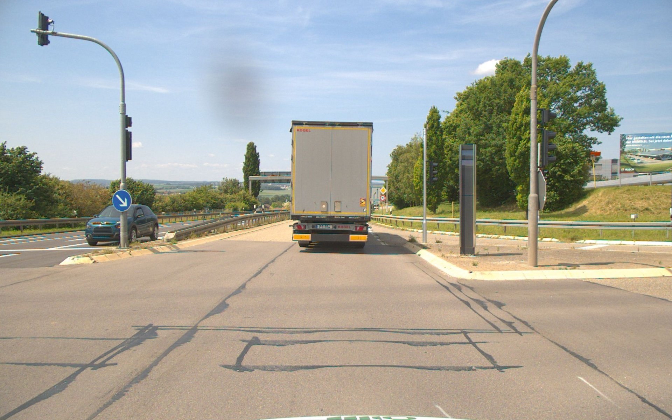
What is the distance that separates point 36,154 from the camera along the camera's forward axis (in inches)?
1544

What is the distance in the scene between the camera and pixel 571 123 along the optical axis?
4976cm

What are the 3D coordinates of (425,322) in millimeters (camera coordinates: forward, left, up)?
(7449, -1109, -1459)

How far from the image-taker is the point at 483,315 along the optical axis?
810 centimetres

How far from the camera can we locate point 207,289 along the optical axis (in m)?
10.0

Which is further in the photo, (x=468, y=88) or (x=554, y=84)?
(x=468, y=88)

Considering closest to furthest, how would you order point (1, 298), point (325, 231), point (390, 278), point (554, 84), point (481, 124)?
point (1, 298) → point (390, 278) → point (325, 231) → point (481, 124) → point (554, 84)

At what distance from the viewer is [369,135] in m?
19.5

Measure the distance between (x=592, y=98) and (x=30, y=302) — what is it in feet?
166

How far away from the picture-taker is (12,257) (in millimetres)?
17518

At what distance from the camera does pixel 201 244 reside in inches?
814

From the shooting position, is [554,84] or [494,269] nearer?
[494,269]

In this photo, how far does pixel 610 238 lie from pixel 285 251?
49.8 feet

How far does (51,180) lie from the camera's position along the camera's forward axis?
144ft

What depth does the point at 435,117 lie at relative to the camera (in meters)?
54.3

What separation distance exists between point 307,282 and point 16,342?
5.65 m

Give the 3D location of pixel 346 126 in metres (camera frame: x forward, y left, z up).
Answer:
(19.48, -0.18, 2.64)

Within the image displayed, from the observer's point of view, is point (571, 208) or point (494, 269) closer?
point (494, 269)

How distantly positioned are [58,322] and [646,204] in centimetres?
3426

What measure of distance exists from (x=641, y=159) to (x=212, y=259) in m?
40.9

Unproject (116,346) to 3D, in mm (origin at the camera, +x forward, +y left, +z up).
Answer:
(6054, 2416, -1427)

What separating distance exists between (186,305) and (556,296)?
20.5 ft

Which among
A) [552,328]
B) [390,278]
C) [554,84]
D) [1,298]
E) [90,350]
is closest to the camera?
[90,350]
